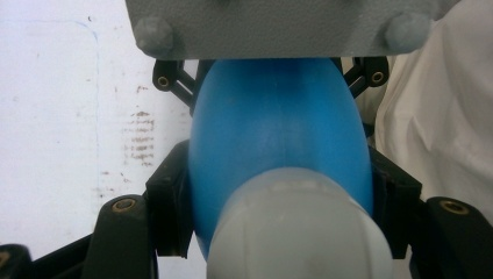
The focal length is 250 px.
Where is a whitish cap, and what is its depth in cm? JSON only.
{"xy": [299, 231], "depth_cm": 5.3}
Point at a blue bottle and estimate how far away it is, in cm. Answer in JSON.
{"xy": [279, 127], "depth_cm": 7.2}
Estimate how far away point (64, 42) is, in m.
0.338
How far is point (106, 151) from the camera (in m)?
0.344
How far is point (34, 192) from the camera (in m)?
0.353
